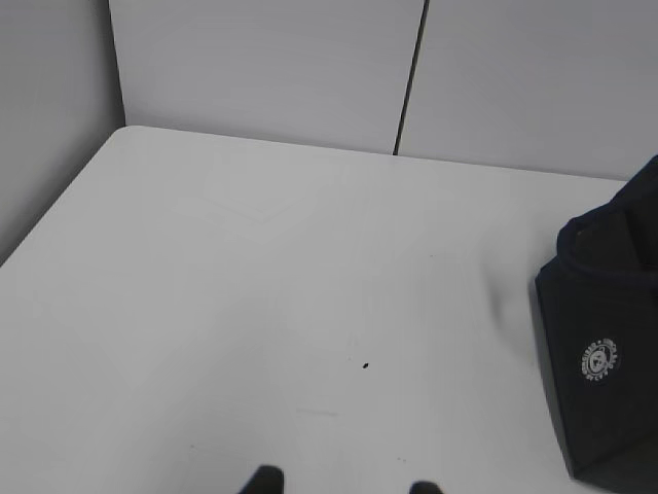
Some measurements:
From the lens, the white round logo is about 336 mm away.
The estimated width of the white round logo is 22 mm.
